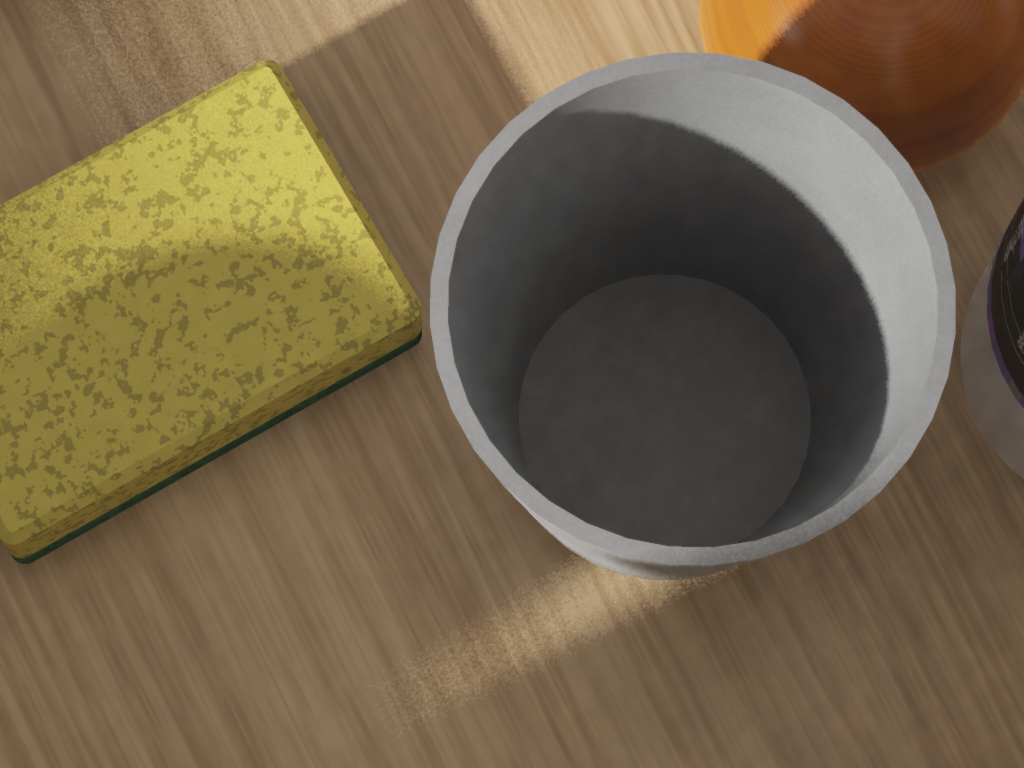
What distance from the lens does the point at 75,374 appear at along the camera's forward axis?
734mm

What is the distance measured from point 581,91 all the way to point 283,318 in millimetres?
92

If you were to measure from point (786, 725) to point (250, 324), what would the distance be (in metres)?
0.124

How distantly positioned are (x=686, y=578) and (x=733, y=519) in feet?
0.046

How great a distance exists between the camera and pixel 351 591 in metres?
0.752

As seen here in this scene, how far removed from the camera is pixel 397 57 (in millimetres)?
773

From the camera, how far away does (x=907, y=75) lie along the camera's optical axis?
718 millimetres

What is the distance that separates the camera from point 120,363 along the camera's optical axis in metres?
0.735

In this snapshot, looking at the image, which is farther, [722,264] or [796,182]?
[722,264]

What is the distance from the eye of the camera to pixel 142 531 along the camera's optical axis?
0.754 metres

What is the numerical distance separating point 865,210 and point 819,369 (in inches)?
2.49

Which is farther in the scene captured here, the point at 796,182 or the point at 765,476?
the point at 765,476

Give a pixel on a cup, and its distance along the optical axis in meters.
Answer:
(691,312), 0.759 meters

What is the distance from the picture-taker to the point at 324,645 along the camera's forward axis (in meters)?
0.750

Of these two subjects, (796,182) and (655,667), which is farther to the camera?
(655,667)

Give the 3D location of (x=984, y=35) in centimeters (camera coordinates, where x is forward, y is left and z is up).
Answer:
(72.1, -8.4, 6.2)

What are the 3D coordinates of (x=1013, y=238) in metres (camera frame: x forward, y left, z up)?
(0.692, -0.086, 0.025)

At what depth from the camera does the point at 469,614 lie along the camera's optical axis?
751 mm
